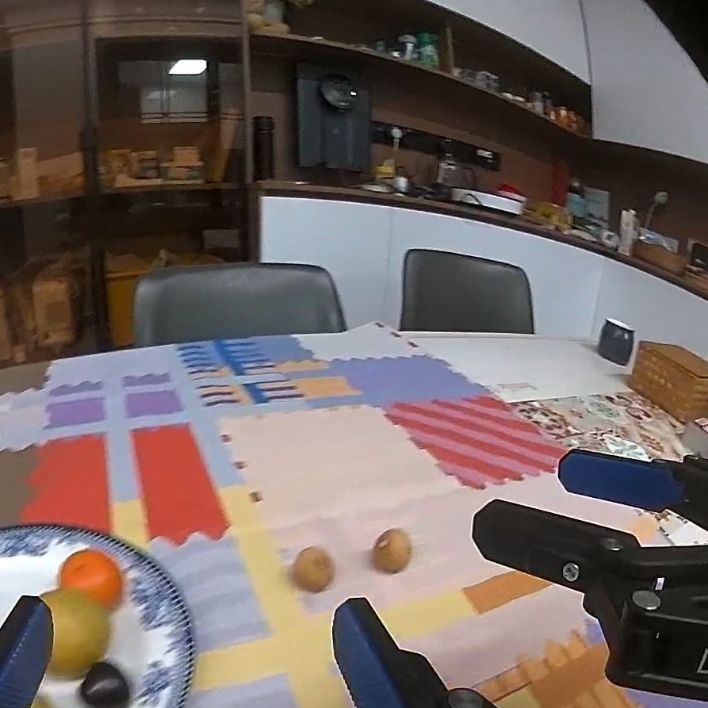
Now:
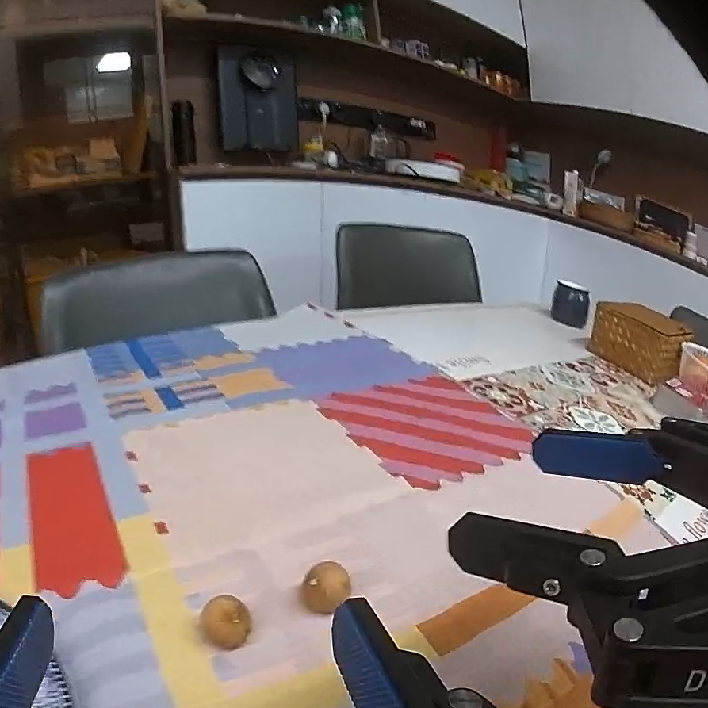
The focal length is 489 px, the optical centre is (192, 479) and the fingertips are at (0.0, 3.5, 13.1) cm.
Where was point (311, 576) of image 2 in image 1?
[382, 540]
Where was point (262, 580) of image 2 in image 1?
[341, 543]
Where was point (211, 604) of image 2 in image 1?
[303, 553]
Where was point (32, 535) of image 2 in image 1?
[141, 493]
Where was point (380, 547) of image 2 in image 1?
[436, 527]
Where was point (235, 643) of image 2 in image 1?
[320, 587]
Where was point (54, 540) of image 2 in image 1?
[162, 498]
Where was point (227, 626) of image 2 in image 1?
[316, 570]
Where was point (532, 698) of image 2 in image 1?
[551, 656]
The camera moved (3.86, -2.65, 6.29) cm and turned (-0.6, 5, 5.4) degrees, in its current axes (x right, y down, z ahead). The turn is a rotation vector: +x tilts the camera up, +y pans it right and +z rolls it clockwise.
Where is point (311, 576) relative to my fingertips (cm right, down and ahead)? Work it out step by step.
Match in image 1: (382, 540)
Lens distortion: small
Without the rotation = (382, 540) rotated by (0.6, -5, -5.4) degrees = (339, 517)
Disparity in y = 517 - 576 = -59 px
Pixels from centre = 517 - 479 = 38 px
Depth = (focal length × move down - pixels from centre × move ahead) / disparity = (489 × (-2.65) - 38 × 6.29) / (-59) = (-1295.85 - 239.02) / (-59) = -1534.87 / (-59) = 26.0 cm
Right of the camera ≈ 6.6 cm
Down from the camera ≈ 5.4 cm
Offset = (right, down, depth) - fingertips = (6.6, 5.4, 26.0) - (0.0, 3.5, 13.1) = (6.6, 1.9, 12.9) cm
Would closing now pinch that exact spot? no
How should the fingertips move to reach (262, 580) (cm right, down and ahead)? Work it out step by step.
Match in image 1: (341, 543)
Lens distortion: small
Without the rotation = (341, 543) rotated by (0.6, -5, -5.4) degrees = (300, 524)
Disparity in y = 524 - 580 = -56 px
Pixels from centre = 524 - 479 = 45 px
Depth = (focal length × move down - pixels from centre × move ahead) / disparity = (489 × (-2.65) - 45 × 6.29) / (-56) = (-1295.85 - 283.05) / (-56) = -1578.9 / (-56) = 28.2 cm
Right of the camera ≈ 4.1 cm
Down from the camera ≈ 6.0 cm
Offset = (right, down, depth) - fingertips = (4.1, 6.0, 28.2) - (0.0, 3.5, 13.1) = (4.1, 2.5, 15.1) cm
Would closing now pinch that exact spot? no
